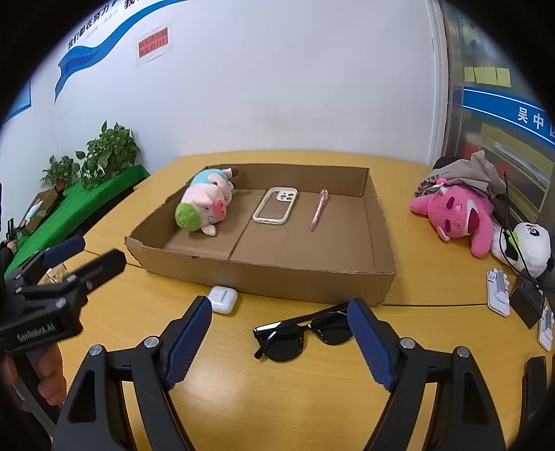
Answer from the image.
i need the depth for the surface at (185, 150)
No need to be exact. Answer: about 41 inches
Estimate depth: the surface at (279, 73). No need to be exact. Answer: about 28 inches
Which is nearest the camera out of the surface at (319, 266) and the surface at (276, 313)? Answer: the surface at (276, 313)
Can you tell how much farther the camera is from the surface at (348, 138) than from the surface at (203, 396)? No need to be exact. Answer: about 26 inches
